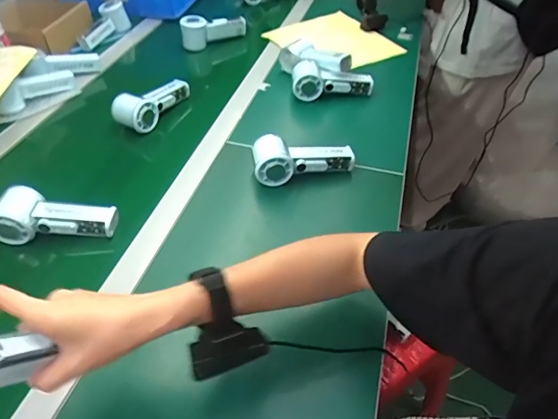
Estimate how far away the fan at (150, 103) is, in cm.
77.1
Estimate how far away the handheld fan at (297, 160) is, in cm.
63.1
